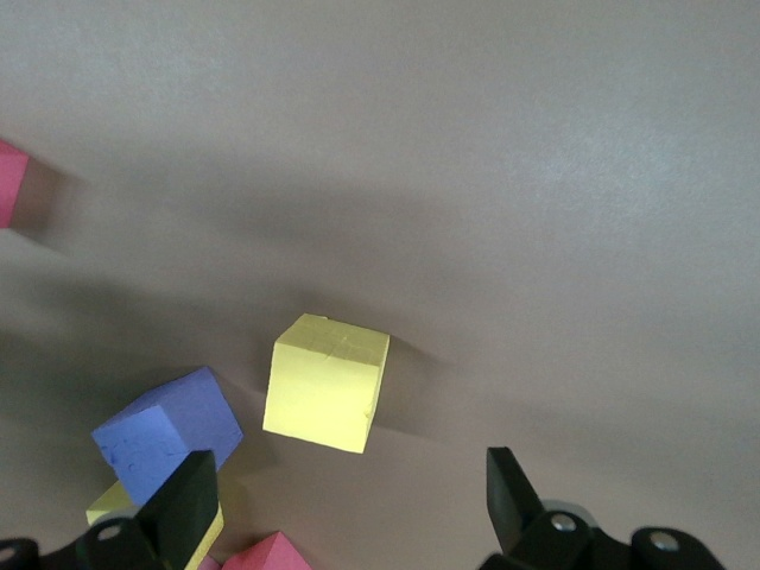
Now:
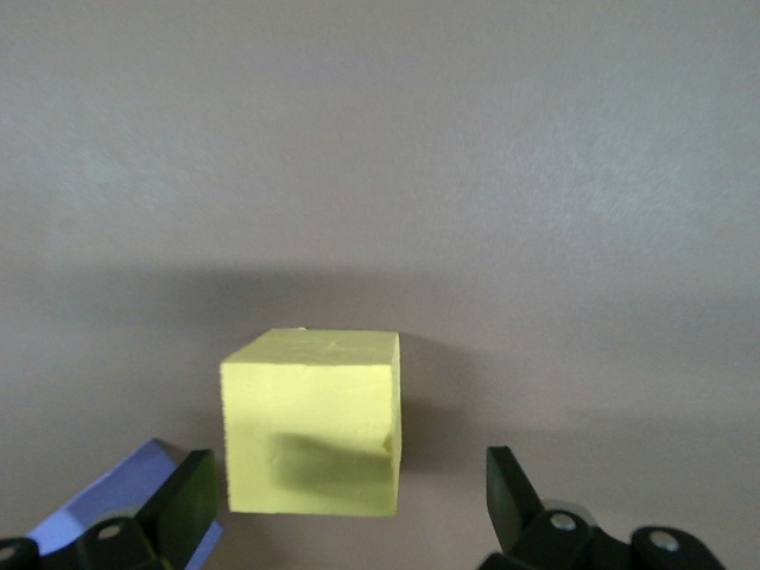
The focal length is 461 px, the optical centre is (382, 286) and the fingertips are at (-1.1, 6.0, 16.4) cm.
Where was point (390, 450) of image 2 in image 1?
[367, 416]
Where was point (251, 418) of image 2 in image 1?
[286, 379]
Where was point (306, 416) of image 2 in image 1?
[320, 385]
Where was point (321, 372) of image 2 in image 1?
[335, 361]
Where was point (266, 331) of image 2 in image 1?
[302, 315]
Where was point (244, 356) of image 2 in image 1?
[288, 339]
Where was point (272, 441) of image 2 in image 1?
[296, 395]
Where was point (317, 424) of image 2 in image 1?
[326, 392]
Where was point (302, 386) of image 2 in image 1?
[321, 367]
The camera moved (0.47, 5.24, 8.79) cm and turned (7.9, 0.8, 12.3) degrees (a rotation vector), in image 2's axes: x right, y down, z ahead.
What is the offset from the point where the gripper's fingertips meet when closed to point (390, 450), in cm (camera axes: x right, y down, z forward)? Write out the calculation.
Match in image 1: (367, 416)
Lens distortion: small
Without the rotation = (367, 416) rotated by (-7.9, -0.8, -12.3) degrees = (396, 488)
Disparity in y = 488 - 450 = 38 px
Pixels from centre = 488 - 286 = 202 px
Depth = (focal length · move down - pixels from centre · move ahead) / disparity = (461 · 5.24 - 202 · 8.79) / 38 = (2415.64 - 1775.58) / 38 = 640.06 / 38 = 16.8 cm
Right of the camera = (x - centre x) · depth / focal length = (390 - 382) · 16.8 / 461 = 0.3 cm
Down from the camera = (y - centre y) · depth / focal length = (450 - 286) · 16.8 / 461 = 6.0 cm
Offset = (right, down, depth) - fingertips = (0.3, 6.0, 16.8) - (-1.1, 6.0, 16.4) = (1.4, 0.0, 0.4) cm
If I closed now, would that point be between the fingertips? yes
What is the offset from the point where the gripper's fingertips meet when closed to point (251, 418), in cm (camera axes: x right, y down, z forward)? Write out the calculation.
Match in image 1: (286, 379)
Lens distortion: small
Without the rotation = (286, 379) rotated by (-7.9, -0.8, -12.3) degrees = (305, 468)
Disparity in x = 305 - 251 = 54 px
Pixels from centre = 305 - 382 = -77 px
Depth = (focal length · move right - pixels from centre · move ahead) / disparity = (461 · 0.47 - (-77) · 8.79) / 54 = (216.67 - (-676.83)) / 54 = 893.5 / 54 = 16.5 cm
Right of the camera = (x - centre x) · depth / focal length = (251 - 382) · 16.5 / 461 = -4.7 cm
Down from the camera = (y - centre y) · depth / focal length = (418 - 286) · 16.5 / 461 = 4.7 cm
Offset = (right, down, depth) - fingertips = (-4.7, 4.7, 16.5) - (-1.1, 6.0, 16.4) = (-3.6, -1.3, 0.1) cm
If I closed now, would that point be between the fingertips? maybe
